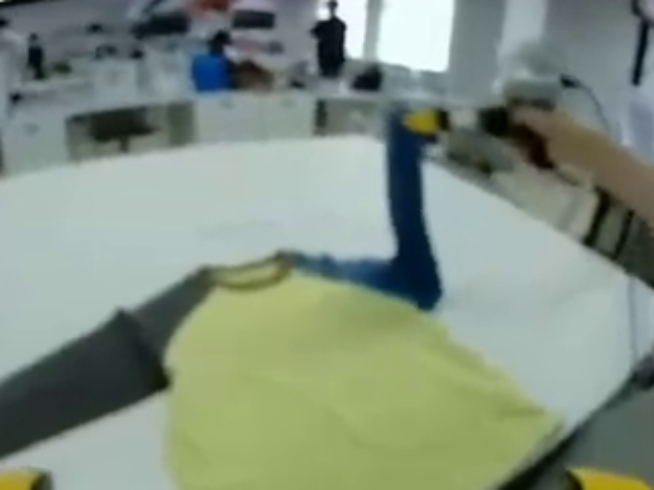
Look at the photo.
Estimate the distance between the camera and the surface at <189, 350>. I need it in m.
0.438
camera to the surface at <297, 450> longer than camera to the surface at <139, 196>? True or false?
false
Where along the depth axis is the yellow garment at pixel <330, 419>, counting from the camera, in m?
0.380
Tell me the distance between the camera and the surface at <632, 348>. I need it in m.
0.524
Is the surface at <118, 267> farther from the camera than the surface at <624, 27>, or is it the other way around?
surface at <624, 27>
